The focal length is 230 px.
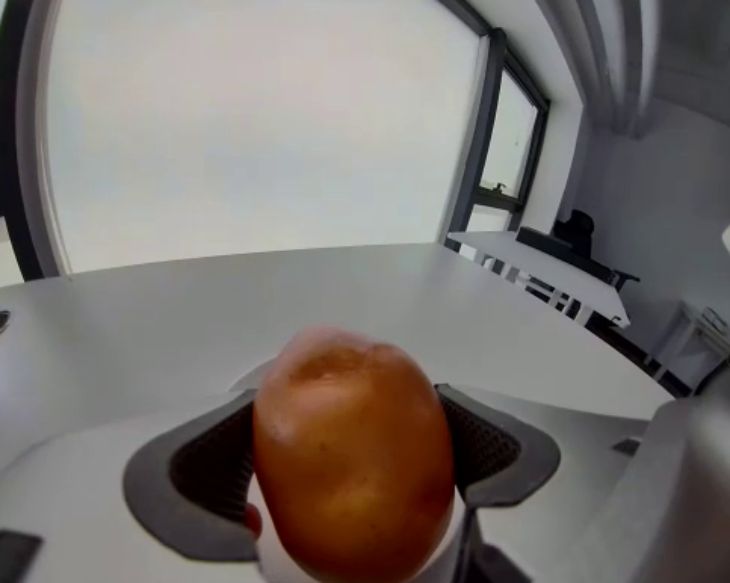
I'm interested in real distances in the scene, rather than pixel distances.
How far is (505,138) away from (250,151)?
1.403 metres

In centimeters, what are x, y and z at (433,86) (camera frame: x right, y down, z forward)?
(29.5, -83.1, 71.7)

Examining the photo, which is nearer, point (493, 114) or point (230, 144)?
point (230, 144)

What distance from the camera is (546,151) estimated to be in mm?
1269

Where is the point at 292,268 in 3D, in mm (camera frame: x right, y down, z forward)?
(-112, -36, 339)

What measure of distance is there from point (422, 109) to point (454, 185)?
44.2 centimetres

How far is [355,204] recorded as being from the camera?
81.5cm

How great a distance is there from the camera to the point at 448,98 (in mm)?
788

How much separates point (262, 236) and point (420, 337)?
0.607m

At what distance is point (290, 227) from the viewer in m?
0.712

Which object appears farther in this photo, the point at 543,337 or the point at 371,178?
the point at 371,178

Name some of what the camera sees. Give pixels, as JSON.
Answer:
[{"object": "food", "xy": [352, 456]}]

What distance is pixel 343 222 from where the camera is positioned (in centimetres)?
82.6

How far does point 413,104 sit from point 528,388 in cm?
96.8

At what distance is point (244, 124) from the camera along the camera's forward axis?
46.9cm

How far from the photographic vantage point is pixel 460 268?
45.8cm

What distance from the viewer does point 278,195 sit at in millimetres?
633

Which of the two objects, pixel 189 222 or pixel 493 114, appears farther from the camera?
pixel 493 114
